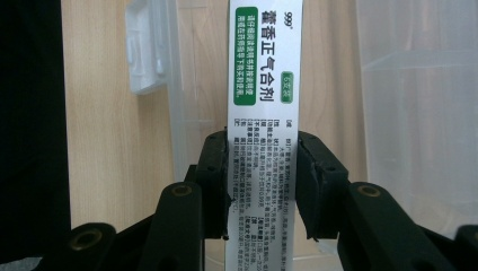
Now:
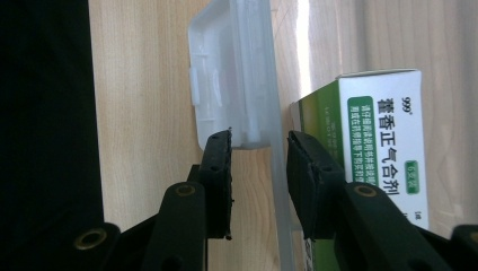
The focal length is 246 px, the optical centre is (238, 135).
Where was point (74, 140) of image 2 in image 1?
[43, 103]
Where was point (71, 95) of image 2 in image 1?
[42, 66]
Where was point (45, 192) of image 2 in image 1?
[15, 146]
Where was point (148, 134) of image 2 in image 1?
[106, 94]
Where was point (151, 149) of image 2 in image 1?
[108, 106]
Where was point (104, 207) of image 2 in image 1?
[68, 150]
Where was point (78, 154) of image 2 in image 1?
[46, 115]
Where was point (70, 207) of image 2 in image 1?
[37, 159]
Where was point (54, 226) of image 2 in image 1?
[22, 175]
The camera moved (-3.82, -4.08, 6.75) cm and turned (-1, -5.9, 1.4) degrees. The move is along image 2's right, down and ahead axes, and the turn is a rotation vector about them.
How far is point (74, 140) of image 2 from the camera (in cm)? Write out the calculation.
In image 1: (43, 103)
Lens distortion: small
Without the rotation = (43, 103) rotated by (1, 5.9, -1.4) degrees = (80, 105)
Parallax in y = 105 − 140 = -35 px
Pixels from centre = 105 − 135 = -30 px
Depth = (focal length × move down − pixels from centre × move ahead) / parallax = (246 × (-4.08) − (-30) × 6.75) / (-35) = (-1003.68 − (-202.5)) / (-35) = -801.18 / (-35) = 22.9 cm
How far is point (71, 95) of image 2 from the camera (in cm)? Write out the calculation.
In image 1: (42, 66)
Lens distortion: small
Without the rotation = (42, 66) rotated by (1, 5.9, -1.4) degrees = (78, 71)
Parallax in y = 71 − 95 = -24 px
Pixels from centre = 71 − 135 = -64 px
Depth = (focal length × move down − pixels from centre × move ahead) / parallax = (246 × (-4.08) − (-64) × 6.75) / (-24) = (-1003.68 − (-432)) / (-24) = -571.68 / (-24) = 23.8 cm
